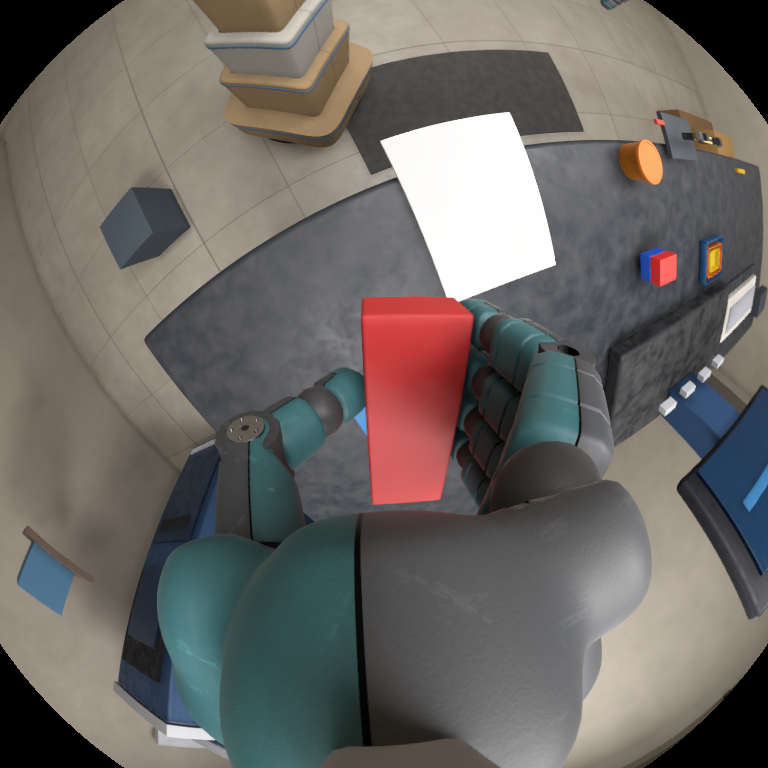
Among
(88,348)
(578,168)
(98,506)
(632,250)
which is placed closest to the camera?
(578,168)

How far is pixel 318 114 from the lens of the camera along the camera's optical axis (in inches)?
26.53

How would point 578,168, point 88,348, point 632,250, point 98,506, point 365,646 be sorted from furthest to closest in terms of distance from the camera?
point 88,348, point 98,506, point 632,250, point 578,168, point 365,646

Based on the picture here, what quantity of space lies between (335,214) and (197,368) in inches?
14.57

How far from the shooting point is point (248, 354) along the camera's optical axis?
0.448 metres

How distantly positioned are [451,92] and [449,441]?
5.009 feet

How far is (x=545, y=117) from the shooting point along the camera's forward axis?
79.4 cm

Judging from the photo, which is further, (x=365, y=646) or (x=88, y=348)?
(x=88, y=348)

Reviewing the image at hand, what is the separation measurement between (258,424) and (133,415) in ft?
7.703

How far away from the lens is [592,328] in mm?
485

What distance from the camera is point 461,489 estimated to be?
724 mm

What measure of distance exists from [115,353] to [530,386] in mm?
2199

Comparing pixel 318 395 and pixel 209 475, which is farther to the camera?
pixel 209 475

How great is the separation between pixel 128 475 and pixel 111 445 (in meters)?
0.253

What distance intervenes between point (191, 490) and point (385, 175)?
6.266ft

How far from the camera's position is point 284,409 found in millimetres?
126

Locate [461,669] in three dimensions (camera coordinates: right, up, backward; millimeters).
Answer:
(7, -25, -15)

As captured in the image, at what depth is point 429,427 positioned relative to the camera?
164mm

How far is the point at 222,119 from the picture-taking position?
2.356 feet

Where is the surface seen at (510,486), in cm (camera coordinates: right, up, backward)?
(2.5, -2.0, -4.9)

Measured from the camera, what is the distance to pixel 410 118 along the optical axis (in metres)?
0.840

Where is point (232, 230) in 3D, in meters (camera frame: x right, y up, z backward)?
(-0.715, 0.725, -1.047)

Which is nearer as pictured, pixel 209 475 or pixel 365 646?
pixel 365 646
